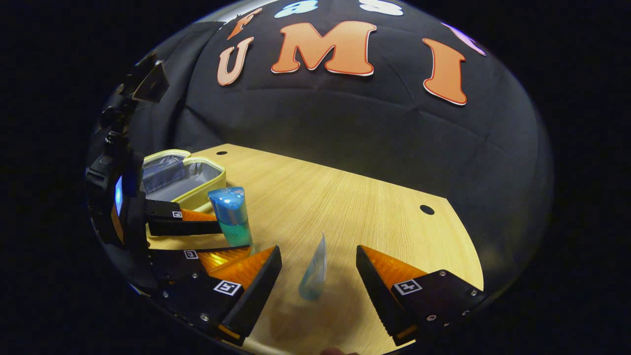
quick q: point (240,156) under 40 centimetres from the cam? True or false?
False.
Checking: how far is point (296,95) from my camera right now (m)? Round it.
0.48 metres.
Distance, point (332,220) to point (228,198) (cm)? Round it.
23 centimetres.
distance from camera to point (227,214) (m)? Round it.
0.15 metres.
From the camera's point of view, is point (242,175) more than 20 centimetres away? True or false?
True.
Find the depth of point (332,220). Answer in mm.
333 millimetres.
